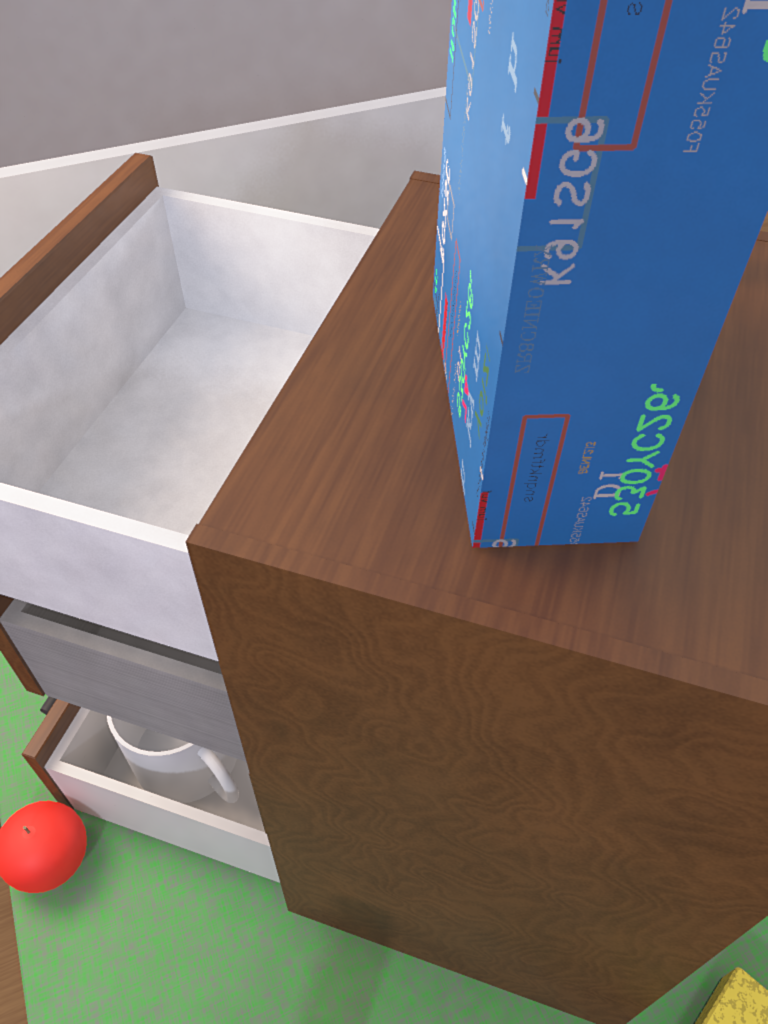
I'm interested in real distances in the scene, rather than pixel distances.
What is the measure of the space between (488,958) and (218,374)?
17.04 inches

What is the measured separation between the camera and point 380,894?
54.4 cm

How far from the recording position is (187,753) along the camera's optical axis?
0.638 metres

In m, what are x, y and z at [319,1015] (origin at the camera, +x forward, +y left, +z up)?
(0.613, 0.047, -0.368)

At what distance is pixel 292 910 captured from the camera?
2.142 feet

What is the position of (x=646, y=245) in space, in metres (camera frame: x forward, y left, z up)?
(0.207, -0.065, 0.066)

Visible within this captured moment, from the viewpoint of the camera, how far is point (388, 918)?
0.581 meters

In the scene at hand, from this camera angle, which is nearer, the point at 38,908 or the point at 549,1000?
the point at 549,1000

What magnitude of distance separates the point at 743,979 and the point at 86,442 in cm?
58.0

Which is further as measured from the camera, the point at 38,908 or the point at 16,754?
the point at 16,754

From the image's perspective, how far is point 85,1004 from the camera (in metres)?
0.616

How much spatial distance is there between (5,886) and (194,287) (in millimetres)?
1325

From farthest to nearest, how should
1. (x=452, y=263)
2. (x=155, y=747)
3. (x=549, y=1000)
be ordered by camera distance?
1. (x=155, y=747)
2. (x=549, y=1000)
3. (x=452, y=263)

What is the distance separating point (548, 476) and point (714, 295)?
0.076 m

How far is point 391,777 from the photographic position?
39.6 centimetres

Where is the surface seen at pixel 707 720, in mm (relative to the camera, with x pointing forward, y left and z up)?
(276, -107, -69)

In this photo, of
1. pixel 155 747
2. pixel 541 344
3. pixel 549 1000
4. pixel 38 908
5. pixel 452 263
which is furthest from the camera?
pixel 155 747

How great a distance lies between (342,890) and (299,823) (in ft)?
0.353

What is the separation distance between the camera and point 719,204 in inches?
7.85

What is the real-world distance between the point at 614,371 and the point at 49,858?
588 millimetres

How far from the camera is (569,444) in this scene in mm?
260

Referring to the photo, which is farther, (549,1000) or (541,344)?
(549,1000)

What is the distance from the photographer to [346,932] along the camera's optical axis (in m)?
0.649
